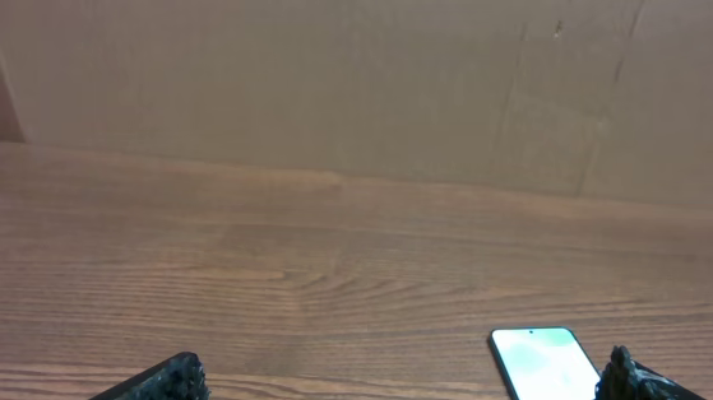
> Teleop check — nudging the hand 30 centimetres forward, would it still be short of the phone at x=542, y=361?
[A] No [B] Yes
A
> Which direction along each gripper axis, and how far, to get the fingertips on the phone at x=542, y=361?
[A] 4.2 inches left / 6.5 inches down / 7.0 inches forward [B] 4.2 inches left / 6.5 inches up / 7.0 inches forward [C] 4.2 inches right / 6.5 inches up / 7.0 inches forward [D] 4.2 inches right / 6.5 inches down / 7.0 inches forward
D
